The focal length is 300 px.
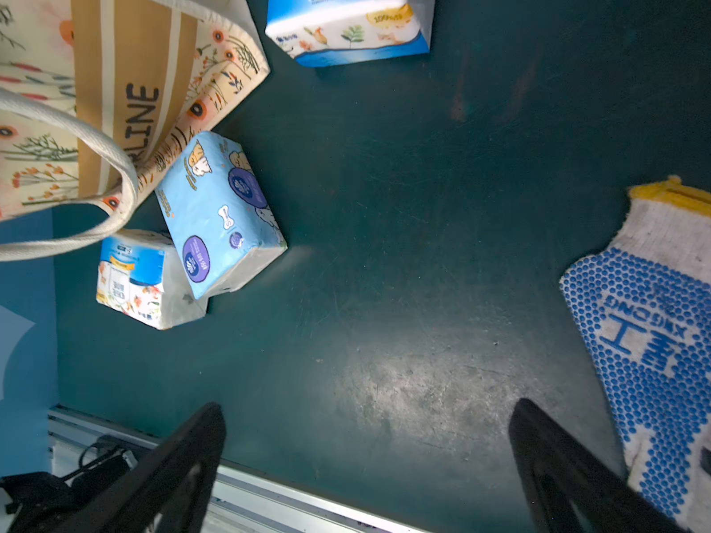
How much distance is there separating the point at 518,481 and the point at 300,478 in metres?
0.22

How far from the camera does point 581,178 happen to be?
0.21m

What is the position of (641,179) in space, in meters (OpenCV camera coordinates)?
(0.191, -0.054, 0.195)

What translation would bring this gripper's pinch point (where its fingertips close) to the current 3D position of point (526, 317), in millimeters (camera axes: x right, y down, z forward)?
(129, -11, 131)

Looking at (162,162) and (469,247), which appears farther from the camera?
(162,162)

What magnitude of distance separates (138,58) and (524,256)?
37.4 centimetres

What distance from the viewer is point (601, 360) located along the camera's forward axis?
196 millimetres

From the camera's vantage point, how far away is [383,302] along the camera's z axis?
28.2cm

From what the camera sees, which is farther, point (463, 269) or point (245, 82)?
point (245, 82)

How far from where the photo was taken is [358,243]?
0.29 meters

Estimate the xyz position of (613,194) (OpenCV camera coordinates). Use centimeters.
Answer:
(17.8, -4.6, 20.2)

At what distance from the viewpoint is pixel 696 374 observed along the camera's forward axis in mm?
176

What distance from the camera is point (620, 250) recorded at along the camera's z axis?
193 mm

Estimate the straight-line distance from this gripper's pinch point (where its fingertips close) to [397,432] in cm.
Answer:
21.0

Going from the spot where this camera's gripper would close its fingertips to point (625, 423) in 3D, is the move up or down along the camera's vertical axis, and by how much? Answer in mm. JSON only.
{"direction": "down", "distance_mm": 46}

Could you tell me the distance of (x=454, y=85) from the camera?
246mm

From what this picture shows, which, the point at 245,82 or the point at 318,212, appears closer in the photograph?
the point at 318,212

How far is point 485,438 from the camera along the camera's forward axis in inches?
9.69

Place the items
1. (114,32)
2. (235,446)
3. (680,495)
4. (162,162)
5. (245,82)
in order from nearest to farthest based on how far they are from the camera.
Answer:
(680,495), (114,32), (245,82), (235,446), (162,162)

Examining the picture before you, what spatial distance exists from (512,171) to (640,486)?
208 mm

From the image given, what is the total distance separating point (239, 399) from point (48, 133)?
0.31 metres

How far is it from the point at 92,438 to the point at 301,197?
0.57 m

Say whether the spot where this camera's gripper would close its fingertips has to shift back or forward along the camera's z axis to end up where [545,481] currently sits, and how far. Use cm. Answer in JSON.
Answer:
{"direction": "back", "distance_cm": 2.0}

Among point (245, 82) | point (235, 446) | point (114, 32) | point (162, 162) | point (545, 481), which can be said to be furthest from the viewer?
point (162, 162)

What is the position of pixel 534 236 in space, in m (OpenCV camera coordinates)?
(0.136, -0.021, 0.224)

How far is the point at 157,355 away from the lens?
1.474 feet

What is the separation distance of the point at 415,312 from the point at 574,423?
0.440ft
